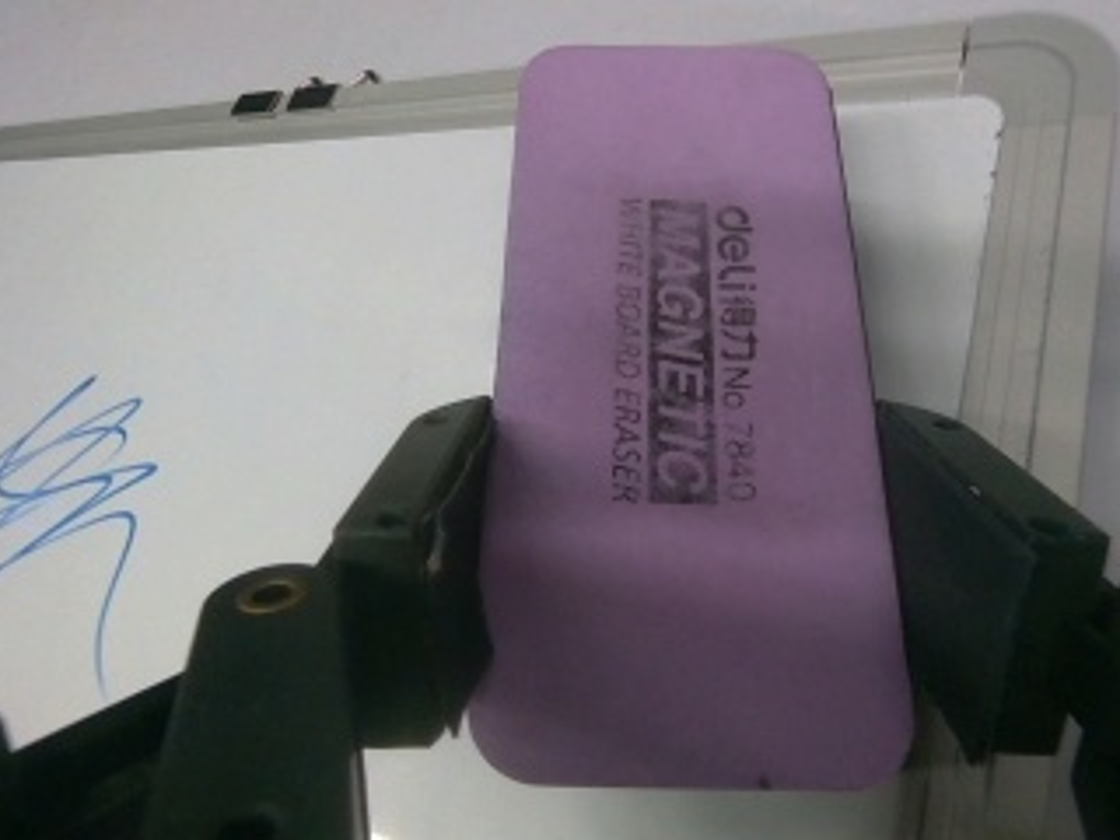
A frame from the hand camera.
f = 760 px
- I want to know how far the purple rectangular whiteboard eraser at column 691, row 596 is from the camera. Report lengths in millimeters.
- 85 mm
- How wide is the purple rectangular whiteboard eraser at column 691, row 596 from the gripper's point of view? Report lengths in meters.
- 0.046 m
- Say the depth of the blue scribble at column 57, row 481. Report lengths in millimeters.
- 207 mm
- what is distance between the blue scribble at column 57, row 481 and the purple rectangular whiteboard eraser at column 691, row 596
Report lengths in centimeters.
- 20.1 cm
